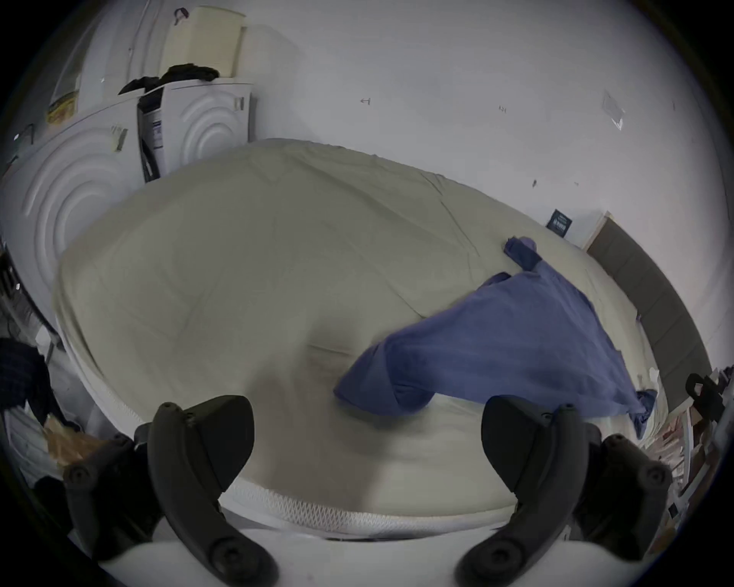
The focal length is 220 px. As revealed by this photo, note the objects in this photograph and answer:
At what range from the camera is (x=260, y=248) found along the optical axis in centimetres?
26.4

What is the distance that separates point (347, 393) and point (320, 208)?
30.5 centimetres

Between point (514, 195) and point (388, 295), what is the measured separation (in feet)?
3.79

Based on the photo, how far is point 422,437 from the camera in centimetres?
14.7

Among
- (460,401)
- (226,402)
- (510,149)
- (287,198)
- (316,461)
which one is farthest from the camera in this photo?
(510,149)

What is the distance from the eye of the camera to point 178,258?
8.83 inches

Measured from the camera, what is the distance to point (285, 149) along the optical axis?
61.9cm

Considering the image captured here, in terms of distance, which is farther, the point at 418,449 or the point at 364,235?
the point at 364,235

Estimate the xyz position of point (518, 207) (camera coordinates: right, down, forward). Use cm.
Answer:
(66.0, -38.0, 75.1)

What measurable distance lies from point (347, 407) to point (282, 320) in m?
0.10

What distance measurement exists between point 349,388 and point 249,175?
52.2 cm

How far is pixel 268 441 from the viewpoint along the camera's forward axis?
0.13 metres

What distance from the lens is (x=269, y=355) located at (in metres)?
0.17

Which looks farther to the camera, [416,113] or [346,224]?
[416,113]

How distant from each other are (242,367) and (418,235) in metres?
0.31

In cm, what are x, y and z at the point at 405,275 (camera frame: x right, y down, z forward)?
(4.8, -2.4, 27.3)

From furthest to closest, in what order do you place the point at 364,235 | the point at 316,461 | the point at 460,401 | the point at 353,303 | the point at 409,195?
the point at 409,195
the point at 364,235
the point at 353,303
the point at 460,401
the point at 316,461

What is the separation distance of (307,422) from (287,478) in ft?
0.16

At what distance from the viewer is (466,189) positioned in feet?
2.10

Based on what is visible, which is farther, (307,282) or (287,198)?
(287,198)

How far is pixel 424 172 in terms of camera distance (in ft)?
2.20

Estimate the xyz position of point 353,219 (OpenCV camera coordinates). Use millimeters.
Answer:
(-23, -124, 345)

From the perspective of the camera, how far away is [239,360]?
6.50 inches
